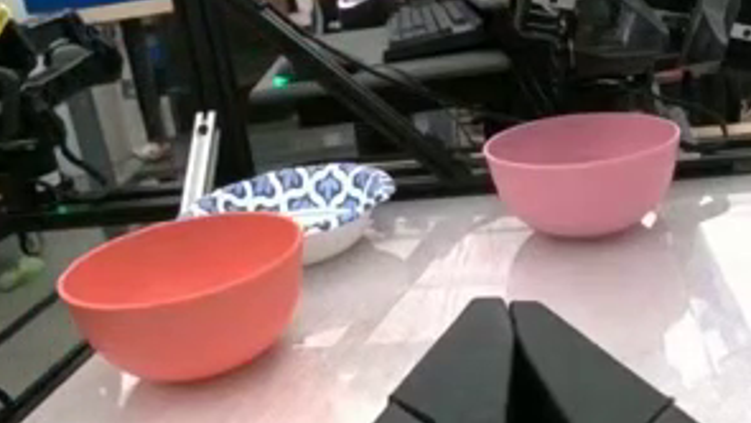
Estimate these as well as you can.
<question>Toward the red bowl at (174, 335): must the blue-and-white patterned bowl at (332, 192) shift left or right in the frame?</question>
<answer>left</answer>
<question>If the blue-and-white patterned bowl at (332, 192) stays put, does the red bowl at (174, 335) need a nudge closer to the camera or farther from the camera to meet it?</question>
<answer>farther</answer>
<question>Using the blue-and-white patterned bowl at (332, 192) as the anchor, which vertical direction in the image is the red bowl at (174, 335)? Answer up or down.</question>
<answer>down</answer>
<question>Is the red bowl at (174, 335) over 10 cm wide? Answer yes or no.</question>
<answer>Yes.</answer>
